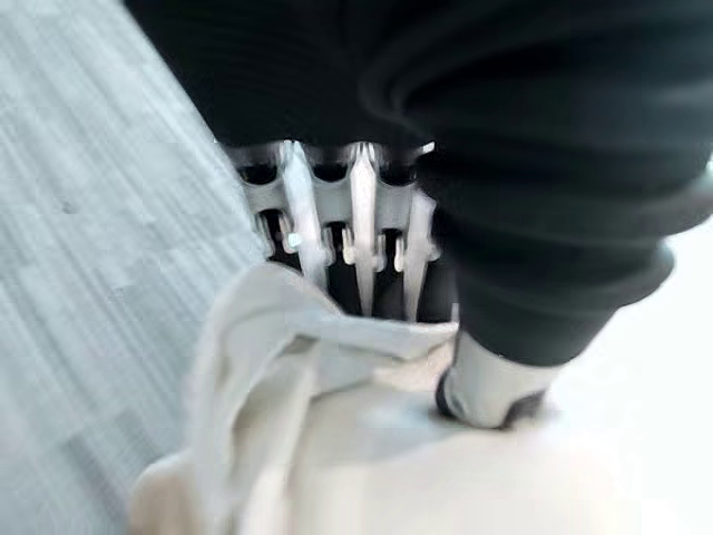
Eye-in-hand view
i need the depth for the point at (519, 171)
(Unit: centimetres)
The point at (519, 171) sits about 6.8 cm away.

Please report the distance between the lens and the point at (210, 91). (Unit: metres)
Approximately 0.089 m.

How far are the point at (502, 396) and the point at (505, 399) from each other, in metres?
My estimate is 0.002 m.

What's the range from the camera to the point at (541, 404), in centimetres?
It's about 13.5 cm away.

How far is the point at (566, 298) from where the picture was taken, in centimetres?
Approximately 7.9 cm.

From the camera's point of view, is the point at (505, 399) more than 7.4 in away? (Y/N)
N

